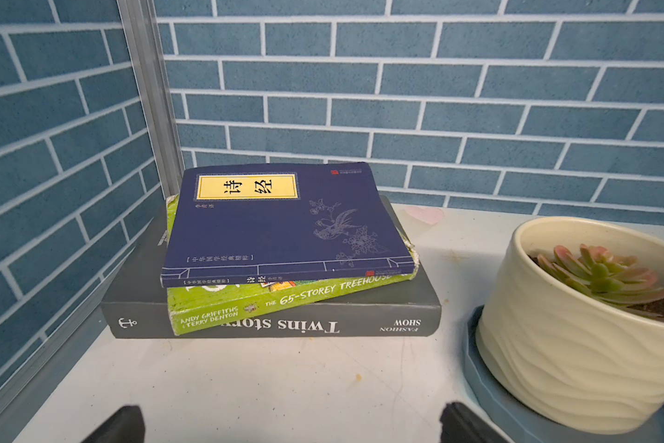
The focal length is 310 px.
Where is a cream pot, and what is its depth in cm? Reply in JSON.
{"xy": [578, 349], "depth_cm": 17.0}
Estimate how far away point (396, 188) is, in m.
0.475
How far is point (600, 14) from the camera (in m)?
0.334
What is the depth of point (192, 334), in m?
0.265
